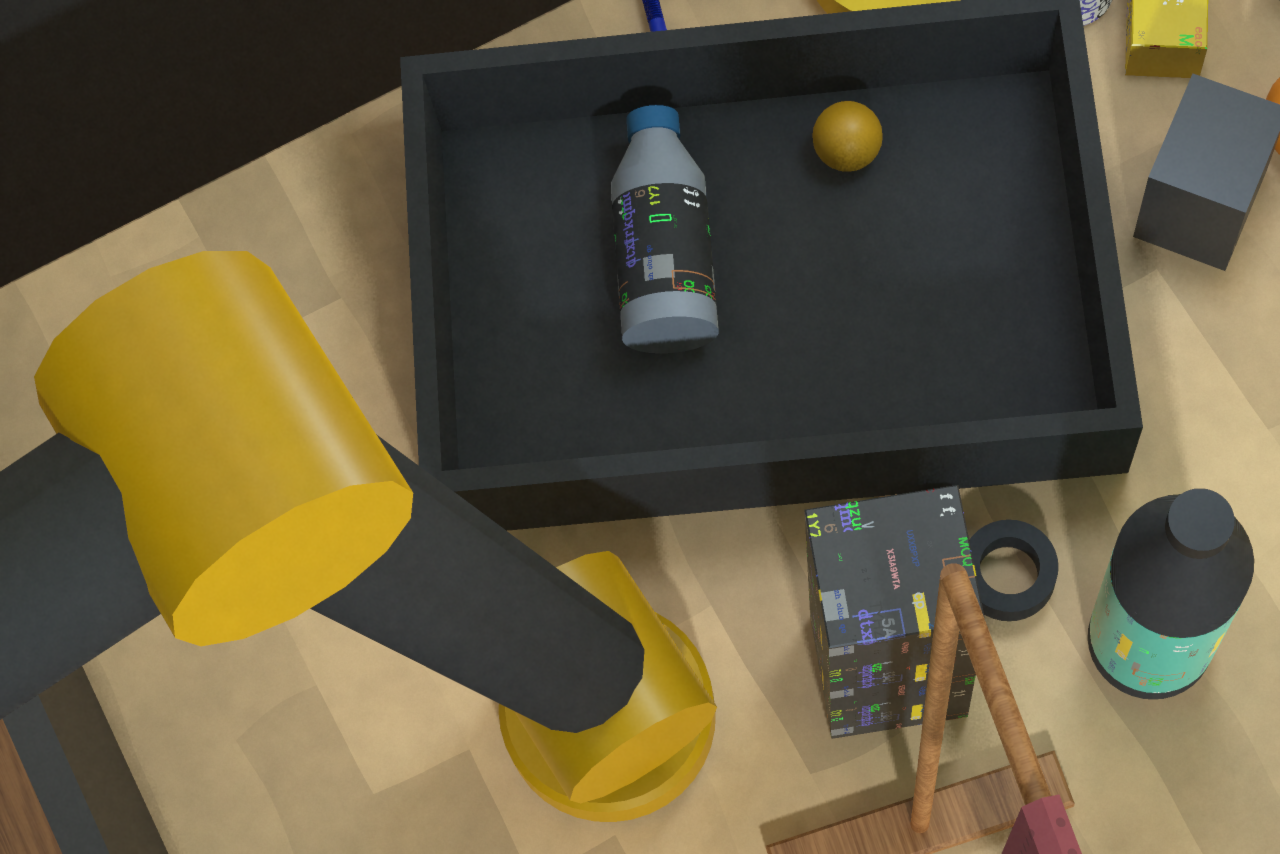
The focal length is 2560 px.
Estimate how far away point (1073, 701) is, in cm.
136.1
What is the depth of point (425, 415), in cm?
136.4
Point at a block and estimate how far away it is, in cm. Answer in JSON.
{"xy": [1208, 172], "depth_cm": 137.2}
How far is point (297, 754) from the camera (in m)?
1.38
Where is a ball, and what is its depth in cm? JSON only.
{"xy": [847, 136], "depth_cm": 143.8}
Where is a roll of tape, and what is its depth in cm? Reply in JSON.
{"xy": [1030, 546], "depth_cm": 137.4}
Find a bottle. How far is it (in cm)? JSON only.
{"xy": [1170, 593], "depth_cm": 120.7}
